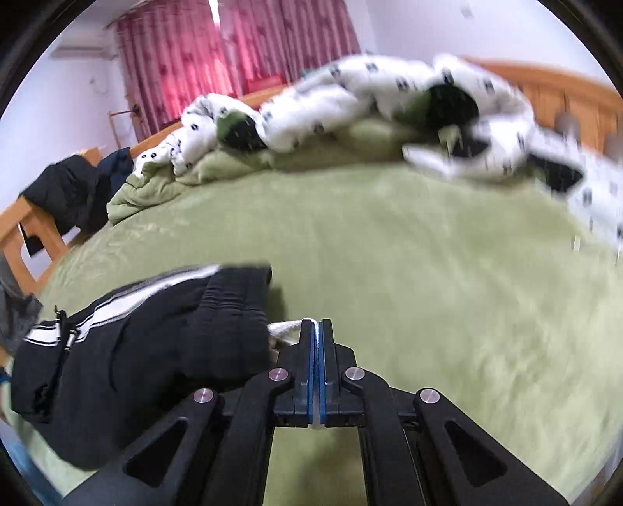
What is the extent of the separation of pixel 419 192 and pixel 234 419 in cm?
44.5

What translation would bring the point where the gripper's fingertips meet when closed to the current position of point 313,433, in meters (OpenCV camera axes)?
(-0.003, 0.085, 0.015)

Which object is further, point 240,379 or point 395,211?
point 395,211

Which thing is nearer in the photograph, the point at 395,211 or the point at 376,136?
the point at 395,211

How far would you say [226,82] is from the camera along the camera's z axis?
5.402 ft

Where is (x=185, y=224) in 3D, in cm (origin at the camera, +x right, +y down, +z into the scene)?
(-29.9, -9.4, 48.5)

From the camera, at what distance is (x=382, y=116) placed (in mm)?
486

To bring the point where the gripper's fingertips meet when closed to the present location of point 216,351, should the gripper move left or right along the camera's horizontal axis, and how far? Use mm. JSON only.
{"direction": "left", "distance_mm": 73}

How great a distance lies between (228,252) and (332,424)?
0.33 metres

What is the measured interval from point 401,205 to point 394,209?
2.0cm

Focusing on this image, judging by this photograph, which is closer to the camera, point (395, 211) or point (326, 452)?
point (326, 452)

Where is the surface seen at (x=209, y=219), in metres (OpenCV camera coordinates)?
(-0.228, -0.099, 0.472)

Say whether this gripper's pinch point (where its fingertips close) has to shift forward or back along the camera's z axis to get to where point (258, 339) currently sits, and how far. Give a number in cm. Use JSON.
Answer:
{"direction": "forward", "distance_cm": 3.3}

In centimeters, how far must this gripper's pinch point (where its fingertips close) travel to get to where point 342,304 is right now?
11.2

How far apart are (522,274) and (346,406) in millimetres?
276

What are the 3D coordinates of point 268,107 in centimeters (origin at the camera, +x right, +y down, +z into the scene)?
(-12.6, -42.2, 53.2)

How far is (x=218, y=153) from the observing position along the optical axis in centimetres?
64.7

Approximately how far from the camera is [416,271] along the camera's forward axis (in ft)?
0.82

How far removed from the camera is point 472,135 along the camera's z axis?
0.38 m

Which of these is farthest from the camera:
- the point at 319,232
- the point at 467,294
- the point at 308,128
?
the point at 308,128

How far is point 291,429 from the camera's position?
149 mm

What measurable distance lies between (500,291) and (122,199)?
44.22 inches

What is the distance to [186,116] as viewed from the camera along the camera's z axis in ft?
2.00

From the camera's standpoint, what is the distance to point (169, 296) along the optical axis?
0.649 feet

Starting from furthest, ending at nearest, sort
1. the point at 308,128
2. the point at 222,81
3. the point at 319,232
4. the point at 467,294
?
the point at 222,81, the point at 308,128, the point at 319,232, the point at 467,294

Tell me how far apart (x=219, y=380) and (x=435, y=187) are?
45.8 centimetres

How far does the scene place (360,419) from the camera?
0.211 ft
